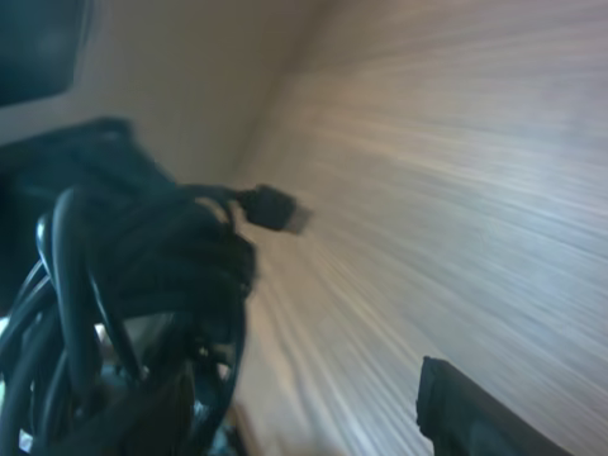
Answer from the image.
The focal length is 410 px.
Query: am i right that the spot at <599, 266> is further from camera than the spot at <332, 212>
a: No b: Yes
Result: a
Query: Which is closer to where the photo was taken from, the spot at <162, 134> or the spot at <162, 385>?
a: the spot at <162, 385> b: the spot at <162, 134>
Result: a
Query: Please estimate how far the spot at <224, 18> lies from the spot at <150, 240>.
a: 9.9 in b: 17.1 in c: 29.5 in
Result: c
